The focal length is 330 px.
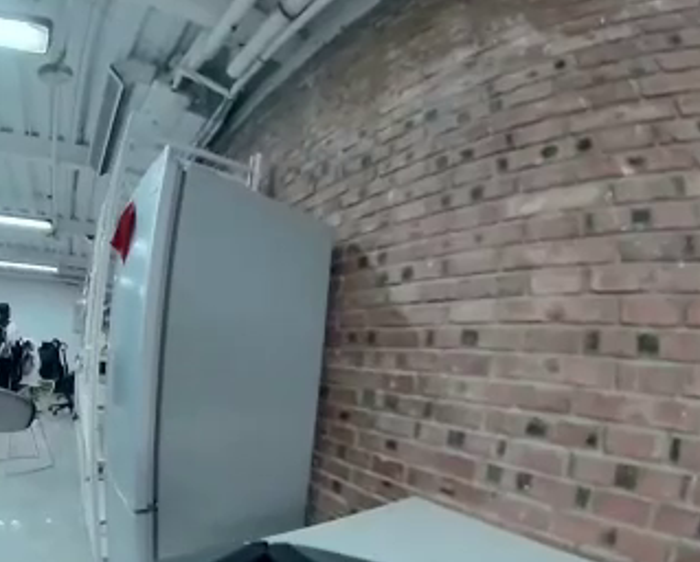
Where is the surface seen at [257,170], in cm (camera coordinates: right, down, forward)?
(-41.6, -54.0, 157.4)

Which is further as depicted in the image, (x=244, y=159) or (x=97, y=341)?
(x=244, y=159)

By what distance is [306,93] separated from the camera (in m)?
1.60

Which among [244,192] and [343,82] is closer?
[244,192]

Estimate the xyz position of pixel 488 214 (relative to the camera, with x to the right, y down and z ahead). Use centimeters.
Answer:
(33.4, -16.9, 83.6)

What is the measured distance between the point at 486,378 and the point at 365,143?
87.3 cm

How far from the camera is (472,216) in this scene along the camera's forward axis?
33.98 inches

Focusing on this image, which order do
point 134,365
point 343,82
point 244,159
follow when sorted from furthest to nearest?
point 244,159
point 343,82
point 134,365

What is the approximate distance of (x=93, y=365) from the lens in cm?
91.4

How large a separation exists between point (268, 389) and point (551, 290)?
715mm

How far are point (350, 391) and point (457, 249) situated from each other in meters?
0.50

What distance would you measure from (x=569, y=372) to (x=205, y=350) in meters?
0.79

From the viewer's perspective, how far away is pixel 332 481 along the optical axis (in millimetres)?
921

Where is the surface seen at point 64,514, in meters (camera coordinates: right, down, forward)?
(-1.714, 1.342, 1.193)

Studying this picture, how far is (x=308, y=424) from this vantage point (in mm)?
931

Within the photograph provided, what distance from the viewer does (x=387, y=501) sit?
2.556 feet

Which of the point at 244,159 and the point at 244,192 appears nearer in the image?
the point at 244,192

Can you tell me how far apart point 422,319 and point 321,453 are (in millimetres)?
541

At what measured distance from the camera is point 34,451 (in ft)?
6.30

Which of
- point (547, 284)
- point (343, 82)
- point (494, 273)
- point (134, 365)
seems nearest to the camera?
point (134, 365)

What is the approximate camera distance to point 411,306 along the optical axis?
0.92 m

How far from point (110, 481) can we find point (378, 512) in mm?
802

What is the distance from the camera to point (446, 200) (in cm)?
92.6
